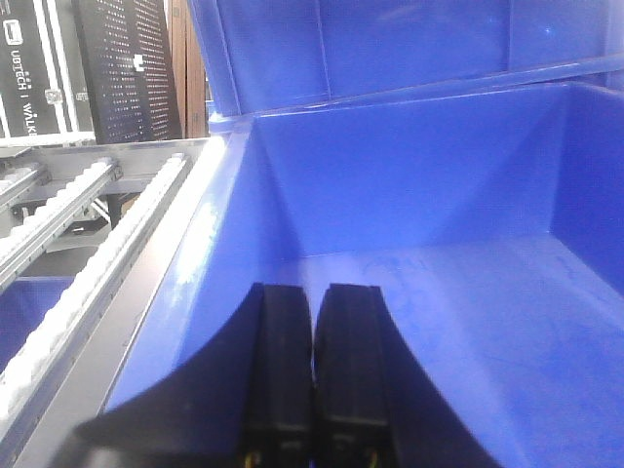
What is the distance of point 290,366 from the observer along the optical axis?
88 millimetres

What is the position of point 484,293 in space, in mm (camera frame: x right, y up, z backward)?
(172, -76, -454)

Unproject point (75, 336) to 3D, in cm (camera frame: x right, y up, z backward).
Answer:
(-22.3, -12.4, -48.4)

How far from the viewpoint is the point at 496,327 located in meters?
0.41

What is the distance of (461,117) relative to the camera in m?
0.48

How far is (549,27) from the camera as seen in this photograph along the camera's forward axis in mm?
484

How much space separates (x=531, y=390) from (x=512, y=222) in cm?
22.8

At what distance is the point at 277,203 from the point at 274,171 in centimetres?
3.3

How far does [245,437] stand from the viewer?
0.225 feet

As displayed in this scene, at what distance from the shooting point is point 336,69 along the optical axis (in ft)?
1.59

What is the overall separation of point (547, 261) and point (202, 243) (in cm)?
39.5

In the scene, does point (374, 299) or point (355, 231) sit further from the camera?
point (355, 231)

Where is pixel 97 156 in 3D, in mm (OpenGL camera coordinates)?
(-431, 120, -1035)

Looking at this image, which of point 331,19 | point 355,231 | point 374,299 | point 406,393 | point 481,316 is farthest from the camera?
point 355,231

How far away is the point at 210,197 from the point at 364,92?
0.842 ft

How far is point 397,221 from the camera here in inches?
20.77

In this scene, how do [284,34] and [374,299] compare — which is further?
[284,34]

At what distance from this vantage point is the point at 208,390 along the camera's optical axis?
7.6 centimetres

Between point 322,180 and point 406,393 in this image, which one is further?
point 322,180

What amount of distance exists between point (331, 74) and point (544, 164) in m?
0.24

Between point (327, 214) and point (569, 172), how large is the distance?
0.25m

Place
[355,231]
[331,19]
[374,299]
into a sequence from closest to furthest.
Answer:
[374,299] < [331,19] < [355,231]

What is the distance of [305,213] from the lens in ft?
1.69
